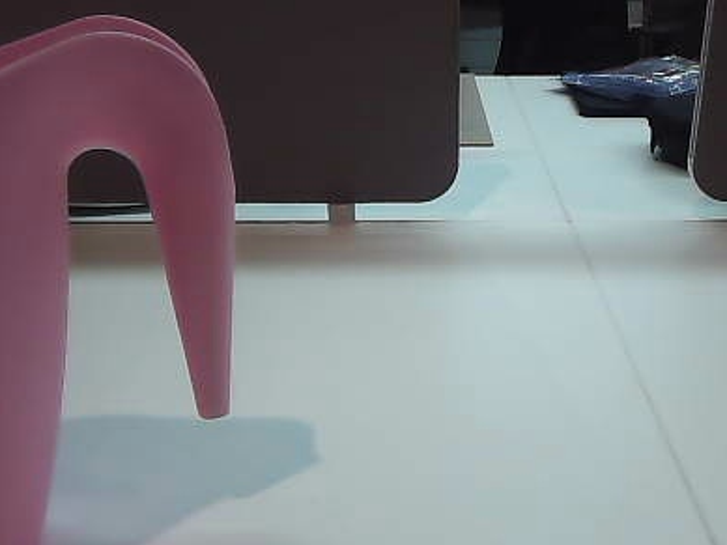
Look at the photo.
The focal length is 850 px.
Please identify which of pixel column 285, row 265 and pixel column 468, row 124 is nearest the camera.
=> Pixel column 285, row 265, it seems.
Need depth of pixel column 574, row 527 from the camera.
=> It's roughly 36.7 centimetres from the lens.
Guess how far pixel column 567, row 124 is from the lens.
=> About 107.5 centimetres from the camera.
